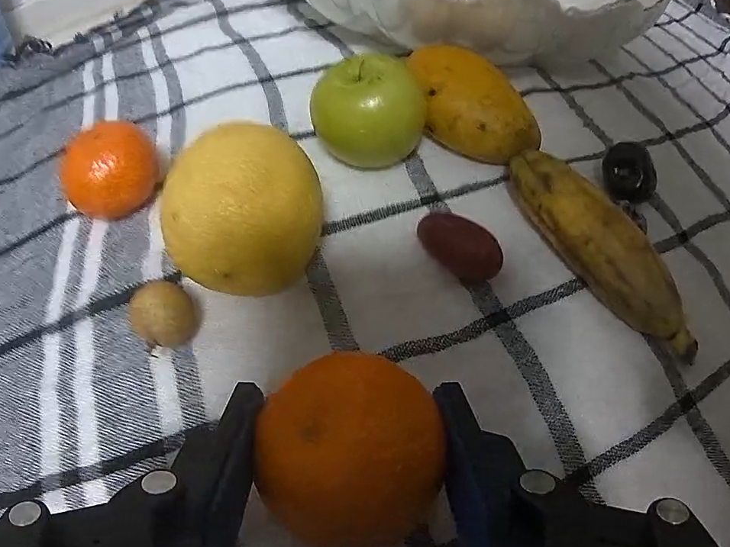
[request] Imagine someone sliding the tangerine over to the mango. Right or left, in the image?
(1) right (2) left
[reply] 1
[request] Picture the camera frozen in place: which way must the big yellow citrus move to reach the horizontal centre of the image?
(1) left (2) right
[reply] 2
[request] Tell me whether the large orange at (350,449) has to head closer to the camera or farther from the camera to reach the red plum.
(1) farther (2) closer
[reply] 1
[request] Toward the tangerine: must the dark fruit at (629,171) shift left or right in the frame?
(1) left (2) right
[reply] 1
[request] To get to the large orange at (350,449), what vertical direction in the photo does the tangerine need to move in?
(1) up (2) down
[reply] 2
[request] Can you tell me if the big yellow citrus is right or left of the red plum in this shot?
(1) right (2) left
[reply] 2
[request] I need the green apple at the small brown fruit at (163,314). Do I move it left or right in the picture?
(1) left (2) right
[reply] 1
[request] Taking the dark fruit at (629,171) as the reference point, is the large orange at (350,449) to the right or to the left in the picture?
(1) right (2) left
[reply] 2
